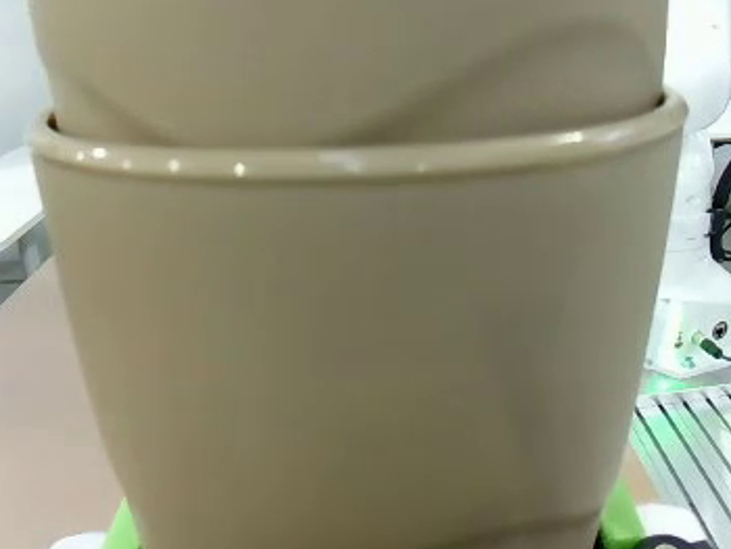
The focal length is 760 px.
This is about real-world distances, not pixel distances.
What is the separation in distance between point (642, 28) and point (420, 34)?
0.023m

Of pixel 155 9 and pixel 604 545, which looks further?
pixel 604 545

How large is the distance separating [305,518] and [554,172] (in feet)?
0.142

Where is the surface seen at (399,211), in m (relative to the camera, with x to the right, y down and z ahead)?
(0.003, -0.005, 0.062)

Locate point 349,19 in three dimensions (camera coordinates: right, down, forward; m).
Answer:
(-0.001, -0.020, 0.057)

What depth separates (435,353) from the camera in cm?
6.9

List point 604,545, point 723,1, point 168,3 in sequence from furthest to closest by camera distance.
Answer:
point 723,1, point 604,545, point 168,3

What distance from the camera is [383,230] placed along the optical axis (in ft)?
0.205

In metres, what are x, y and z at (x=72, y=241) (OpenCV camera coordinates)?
(-0.029, -0.003, 0.072)

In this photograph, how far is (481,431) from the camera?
74 mm

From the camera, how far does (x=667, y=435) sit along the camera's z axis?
2.497 ft

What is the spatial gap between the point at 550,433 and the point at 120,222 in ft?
0.159

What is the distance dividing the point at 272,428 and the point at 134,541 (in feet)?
0.162

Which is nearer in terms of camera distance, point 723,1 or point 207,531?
point 207,531

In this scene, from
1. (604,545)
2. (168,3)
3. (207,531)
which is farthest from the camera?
(604,545)

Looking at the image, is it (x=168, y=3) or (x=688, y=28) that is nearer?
(x=168, y=3)

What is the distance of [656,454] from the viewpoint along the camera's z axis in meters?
0.730

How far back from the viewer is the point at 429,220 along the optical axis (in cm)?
6.2

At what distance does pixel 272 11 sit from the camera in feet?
0.188

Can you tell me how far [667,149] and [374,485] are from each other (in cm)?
4.4

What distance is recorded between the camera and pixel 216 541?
0.082 meters

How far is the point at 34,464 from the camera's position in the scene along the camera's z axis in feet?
1.701

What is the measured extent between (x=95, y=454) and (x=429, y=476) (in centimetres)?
51.8
